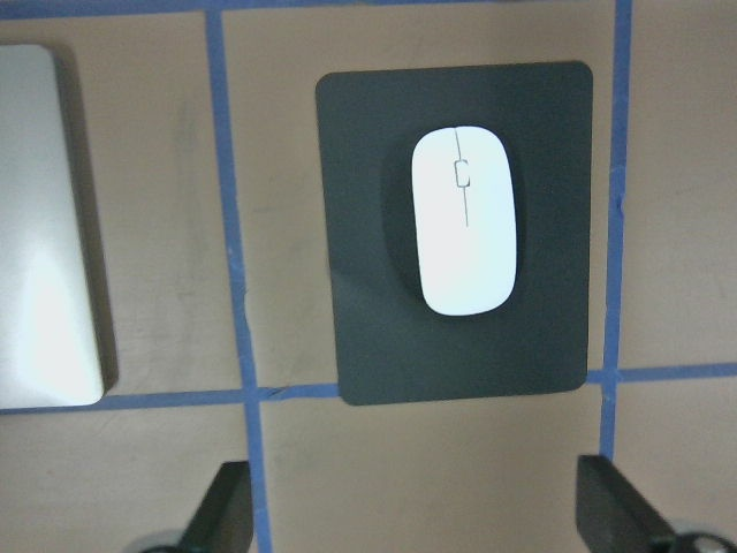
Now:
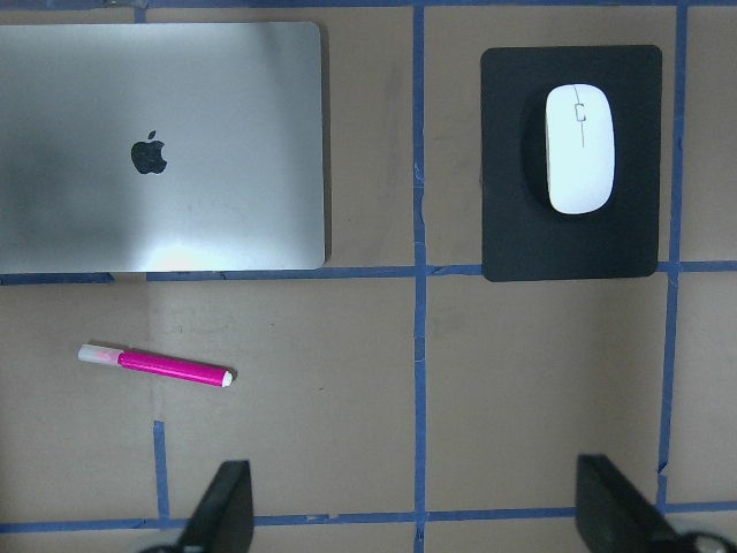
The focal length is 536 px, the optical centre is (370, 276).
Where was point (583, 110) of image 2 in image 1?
[466, 169]
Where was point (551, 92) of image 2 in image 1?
[420, 142]
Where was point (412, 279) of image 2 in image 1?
[240, 406]
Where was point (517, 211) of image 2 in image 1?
[383, 309]
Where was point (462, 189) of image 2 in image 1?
[301, 281]
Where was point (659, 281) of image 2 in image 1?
[589, 396]
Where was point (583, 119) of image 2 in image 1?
[466, 183]
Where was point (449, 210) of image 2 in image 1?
[285, 311]
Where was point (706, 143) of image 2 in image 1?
[658, 203]
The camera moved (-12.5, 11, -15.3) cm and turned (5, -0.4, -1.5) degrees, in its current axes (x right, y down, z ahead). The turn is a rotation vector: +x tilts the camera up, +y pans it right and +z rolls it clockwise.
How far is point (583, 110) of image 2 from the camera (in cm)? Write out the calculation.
Match in image 1: (466, 169)
Lens distortion: small
With the camera's turn undone = (466, 169) rotated by (-5, 0.4, 1.5) degrees = (471, 219)
Disparity in x = 471 − 583 = -112 px
Pixels from centre = 471 − 370 = 101 px
Depth = (focal length × move right − pixels from centre × move ahead) / disparity = (536 × (-12.5) − 101 × (-15.3)) / (-112) = (-6700 − (-1545.3)) / (-112) = -5154.7 / (-112) = 46.0 cm
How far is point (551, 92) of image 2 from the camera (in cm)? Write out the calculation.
Match in image 1: (420, 142)
Lens distortion: small
With the camera's turn undone = (420, 142) rotated by (-5, 0.4, 1.5) degrees = (426, 192)
Disparity in x = 426 − 551 = -125 px
Pixels from centre = 426 − 370 = 56 px
Depth = (focal length × move right − pixels from centre × move ahead) / disparity = (536 × (-12.5) − 56 × (-15.3)) / (-125) = (-6700 − (-856.8)) / (-125) = -5843.2 / (-125) = 46.7 cm
